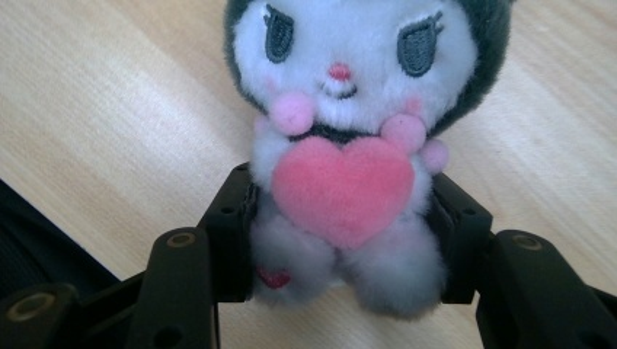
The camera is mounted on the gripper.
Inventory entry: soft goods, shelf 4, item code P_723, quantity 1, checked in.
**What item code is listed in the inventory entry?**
The item code listed is P_723.

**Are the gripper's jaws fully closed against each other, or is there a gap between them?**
There is a gap between the jaws, with the item they are holding in it.

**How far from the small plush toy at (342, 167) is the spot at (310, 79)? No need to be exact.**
About 18 mm.

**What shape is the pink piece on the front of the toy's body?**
It is shaped like a heart.

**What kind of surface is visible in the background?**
It is a light wood-grain surface, like a tabletop.

